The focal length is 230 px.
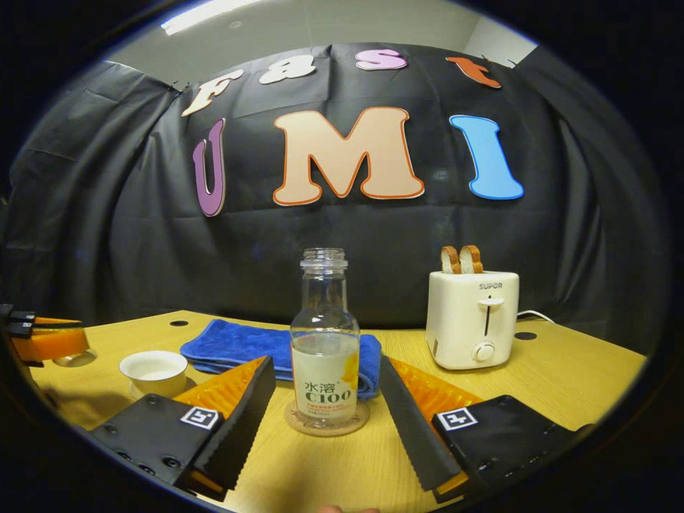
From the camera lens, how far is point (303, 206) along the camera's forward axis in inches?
21.37

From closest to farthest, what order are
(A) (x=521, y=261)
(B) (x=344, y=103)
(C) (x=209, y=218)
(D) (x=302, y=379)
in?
1. (D) (x=302, y=379)
2. (A) (x=521, y=261)
3. (B) (x=344, y=103)
4. (C) (x=209, y=218)

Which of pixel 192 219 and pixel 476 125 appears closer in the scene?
pixel 476 125

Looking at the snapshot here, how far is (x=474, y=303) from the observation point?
0.26m

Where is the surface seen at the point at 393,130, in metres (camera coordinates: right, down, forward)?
(0.134, -0.367, 0.489)

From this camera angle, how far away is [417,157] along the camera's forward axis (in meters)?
0.48

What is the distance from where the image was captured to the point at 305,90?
54.5cm

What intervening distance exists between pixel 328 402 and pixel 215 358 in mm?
208

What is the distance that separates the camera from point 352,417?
0.603 feet

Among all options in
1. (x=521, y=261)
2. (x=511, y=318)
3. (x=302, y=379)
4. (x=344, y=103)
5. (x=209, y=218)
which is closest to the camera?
(x=302, y=379)

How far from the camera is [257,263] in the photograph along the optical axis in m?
0.57

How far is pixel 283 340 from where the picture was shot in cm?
36.4

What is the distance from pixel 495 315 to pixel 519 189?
16.15 inches

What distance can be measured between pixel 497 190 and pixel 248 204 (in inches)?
25.44

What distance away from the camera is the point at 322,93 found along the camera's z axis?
1.753ft

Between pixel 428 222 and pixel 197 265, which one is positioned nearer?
pixel 428 222

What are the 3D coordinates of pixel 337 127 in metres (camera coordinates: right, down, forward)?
(-0.009, -0.389, 0.518)

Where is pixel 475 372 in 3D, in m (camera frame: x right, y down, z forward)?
(0.207, 0.199, 0.261)

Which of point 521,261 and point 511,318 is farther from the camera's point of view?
point 521,261

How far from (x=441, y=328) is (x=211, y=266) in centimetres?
62.6

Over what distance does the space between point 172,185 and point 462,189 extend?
94.1cm

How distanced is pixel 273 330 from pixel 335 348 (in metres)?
0.29

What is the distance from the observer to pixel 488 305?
25.2 centimetres
